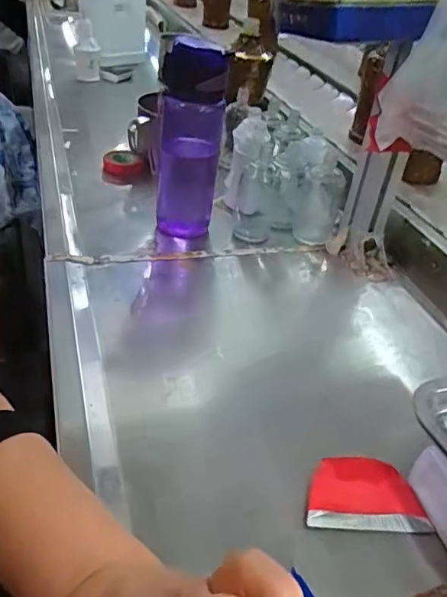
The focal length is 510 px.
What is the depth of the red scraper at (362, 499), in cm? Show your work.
Edges: (305, 522), (434, 528)
True size ≈ 9.7 cm
Size in the image = √((434 - 305)² + (528 - 522)²) = 129 px
Depth = focal length · true size / size in the image = 510 · 9.7 / 129 = 38.3 cm
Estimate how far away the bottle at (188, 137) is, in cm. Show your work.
Edges: (196, 37), (184, 238)
True size ≈ 24.9 cm
Size in the image = √((196 - 184)² + (238 - 37)²) = 201 px
Depth = focal length · true size / size in the image = 510 · 24.9 / 201 = 63.2 cm
